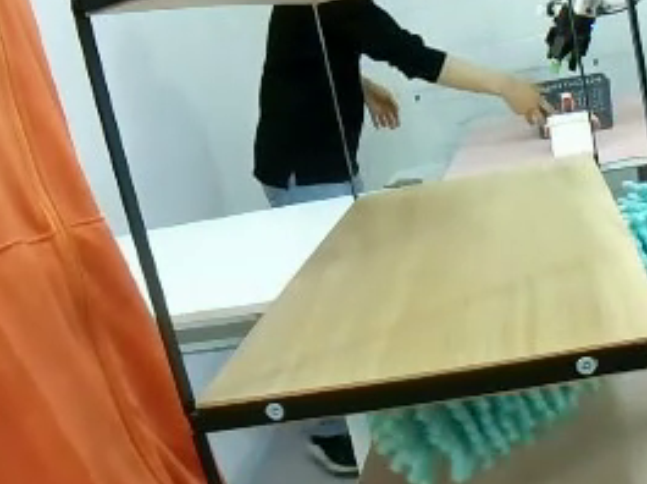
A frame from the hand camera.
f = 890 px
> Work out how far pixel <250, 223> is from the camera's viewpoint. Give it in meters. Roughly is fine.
Around 1.60 meters.
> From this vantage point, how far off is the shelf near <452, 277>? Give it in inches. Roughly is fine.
Around 18 inches.
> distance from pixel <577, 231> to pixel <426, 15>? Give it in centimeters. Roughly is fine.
Around 321 centimeters.
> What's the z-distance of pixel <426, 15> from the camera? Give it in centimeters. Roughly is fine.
Around 355 centimeters.
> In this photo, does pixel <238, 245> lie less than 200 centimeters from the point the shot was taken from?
Yes.
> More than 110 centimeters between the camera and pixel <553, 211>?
No.
